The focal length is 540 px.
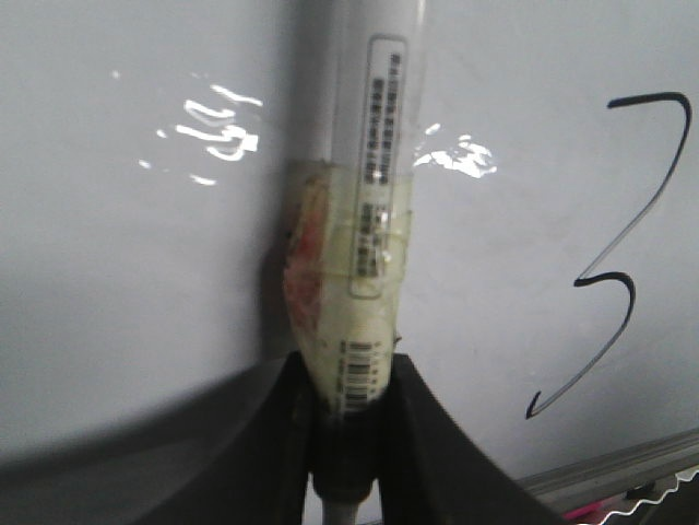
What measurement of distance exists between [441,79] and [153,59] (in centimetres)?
5.9

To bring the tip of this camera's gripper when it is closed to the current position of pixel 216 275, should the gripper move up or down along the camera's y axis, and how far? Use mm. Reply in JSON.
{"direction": "up", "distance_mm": 26}

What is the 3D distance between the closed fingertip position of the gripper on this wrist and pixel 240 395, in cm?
2.4

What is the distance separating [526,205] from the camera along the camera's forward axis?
14.1cm

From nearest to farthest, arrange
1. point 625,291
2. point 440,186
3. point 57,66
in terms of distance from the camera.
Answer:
point 57,66, point 440,186, point 625,291

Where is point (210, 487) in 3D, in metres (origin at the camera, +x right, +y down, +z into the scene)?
(-0.017, 0.031, 0.068)

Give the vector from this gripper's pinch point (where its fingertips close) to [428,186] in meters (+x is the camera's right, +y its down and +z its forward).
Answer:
(0.019, -0.046, 0.008)

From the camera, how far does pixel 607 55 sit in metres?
0.135

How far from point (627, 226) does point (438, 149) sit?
0.079 m

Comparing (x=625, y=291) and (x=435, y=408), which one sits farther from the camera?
(x=625, y=291)

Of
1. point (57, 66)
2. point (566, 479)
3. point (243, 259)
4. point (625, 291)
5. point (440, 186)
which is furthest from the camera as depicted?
point (566, 479)

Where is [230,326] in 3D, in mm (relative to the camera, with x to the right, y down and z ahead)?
(-24, 17, 110)

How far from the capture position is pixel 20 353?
9.6cm

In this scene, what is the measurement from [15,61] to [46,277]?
0.115 ft

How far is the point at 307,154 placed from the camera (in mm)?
104

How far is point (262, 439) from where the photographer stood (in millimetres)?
80

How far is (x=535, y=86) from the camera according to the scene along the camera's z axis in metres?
0.128

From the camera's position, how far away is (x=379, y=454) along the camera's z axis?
0.102m

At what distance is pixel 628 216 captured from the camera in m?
0.163

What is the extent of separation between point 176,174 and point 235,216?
0.53 inches

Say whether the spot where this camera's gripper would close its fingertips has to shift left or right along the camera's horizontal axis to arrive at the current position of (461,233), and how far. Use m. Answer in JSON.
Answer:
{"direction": "right", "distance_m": 0.028}

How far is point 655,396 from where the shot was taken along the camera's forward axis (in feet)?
0.711

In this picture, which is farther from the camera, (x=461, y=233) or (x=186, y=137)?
(x=461, y=233)

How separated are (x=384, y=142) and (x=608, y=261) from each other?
0.368 feet

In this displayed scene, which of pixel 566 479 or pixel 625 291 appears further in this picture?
pixel 566 479

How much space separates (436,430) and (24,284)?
0.072 m

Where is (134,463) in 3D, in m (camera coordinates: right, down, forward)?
(-0.045, 0.046, 0.113)
